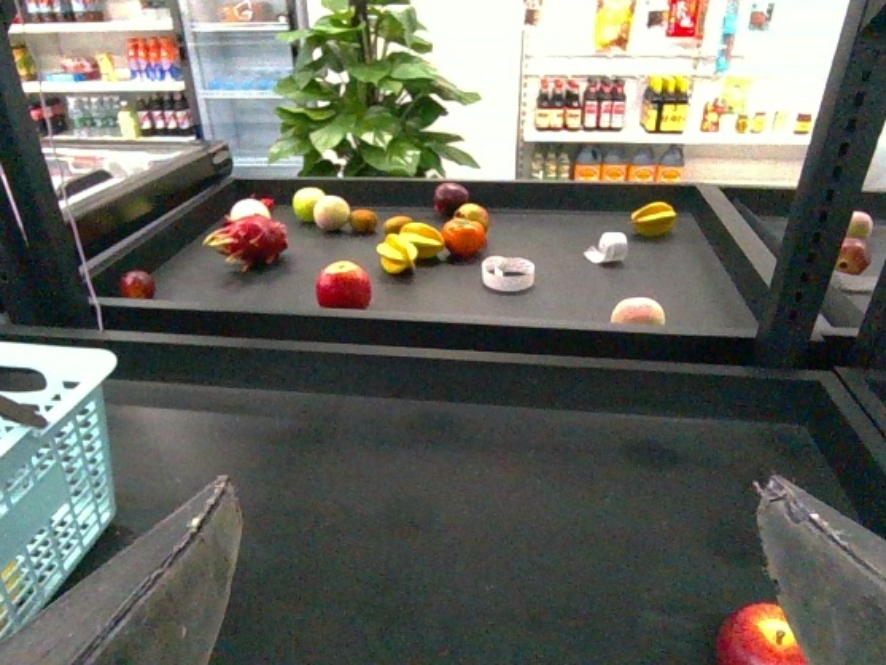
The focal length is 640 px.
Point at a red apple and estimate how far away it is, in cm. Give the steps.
Position in the image: (342, 285)
Edges: (317, 285), (369, 285)
Size in pixels = 369 - 317 = 52 px
True size ≈ 8.6 cm
Distance from the camera = focal length * true size / size in pixels = 640 * 8.6 / 52 = 105.8 cm
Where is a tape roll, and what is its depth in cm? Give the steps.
Position in the image: (505, 274)
Edges: (482, 274), (533, 274)
Size in pixels = 533 - 482 = 51 px
True size ≈ 9.2 cm
Distance from the camera = focal length * true size / size in pixels = 640 * 9.2 / 51 = 115.5 cm
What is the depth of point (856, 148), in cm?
65.5
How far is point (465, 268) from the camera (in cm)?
122.2
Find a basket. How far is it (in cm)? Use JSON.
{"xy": [16, 497], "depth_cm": 50.4}
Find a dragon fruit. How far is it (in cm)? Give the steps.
Position in the image: (253, 239)
Edges: (225, 220), (277, 259)
Size in pixels = sqrt((277 - 225)^2 + (259 - 220)^2) = 65 px
True size ≈ 12.6 cm
Distance from the camera = focal length * true size / size in pixels = 640 * 12.6 / 65 = 124.1 cm
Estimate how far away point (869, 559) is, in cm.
7.7
